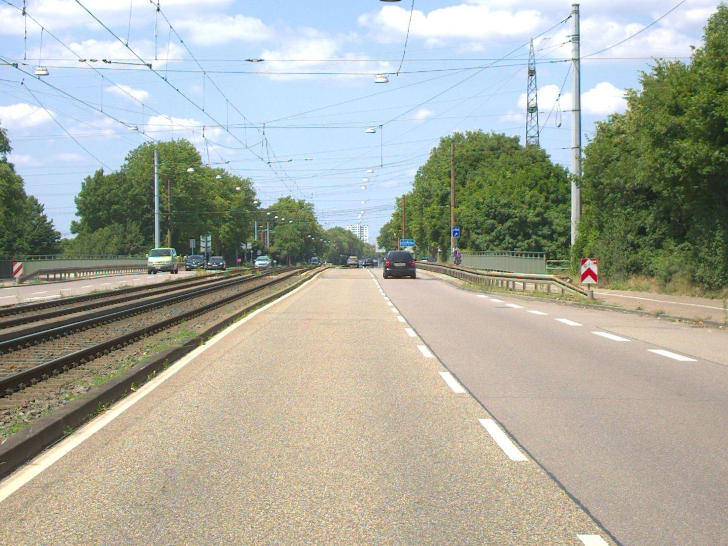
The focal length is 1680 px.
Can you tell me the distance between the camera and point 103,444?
43.4 feet

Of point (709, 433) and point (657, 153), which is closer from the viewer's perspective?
point (709, 433)

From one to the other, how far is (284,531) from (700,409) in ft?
27.5

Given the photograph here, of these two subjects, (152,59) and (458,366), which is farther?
(152,59)

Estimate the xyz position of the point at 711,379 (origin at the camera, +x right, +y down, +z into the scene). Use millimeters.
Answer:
(4231, 1288, 20585)

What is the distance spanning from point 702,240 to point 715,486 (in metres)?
47.1

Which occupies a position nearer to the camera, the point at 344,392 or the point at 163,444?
the point at 163,444

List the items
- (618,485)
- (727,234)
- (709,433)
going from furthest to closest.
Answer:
(727,234)
(709,433)
(618,485)

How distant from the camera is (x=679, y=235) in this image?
59.1 metres

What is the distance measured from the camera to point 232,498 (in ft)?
33.9

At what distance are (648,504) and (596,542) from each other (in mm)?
1481

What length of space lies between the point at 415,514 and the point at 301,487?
4.14 ft

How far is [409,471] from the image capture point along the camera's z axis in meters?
11.7

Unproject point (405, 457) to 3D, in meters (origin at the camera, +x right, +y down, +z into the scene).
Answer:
(0.31, 1.36, 12.47)

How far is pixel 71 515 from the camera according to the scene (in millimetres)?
9638

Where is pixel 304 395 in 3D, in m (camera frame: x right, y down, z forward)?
(-0.62, 1.28, 17.68)

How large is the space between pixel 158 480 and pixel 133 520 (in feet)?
5.13

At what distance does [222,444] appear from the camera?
521 inches

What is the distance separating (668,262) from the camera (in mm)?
59544

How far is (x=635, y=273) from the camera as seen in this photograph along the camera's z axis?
6144 centimetres

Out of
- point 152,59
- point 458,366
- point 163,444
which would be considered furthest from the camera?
point 152,59

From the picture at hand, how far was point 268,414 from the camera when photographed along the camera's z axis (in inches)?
613

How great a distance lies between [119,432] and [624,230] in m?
51.0
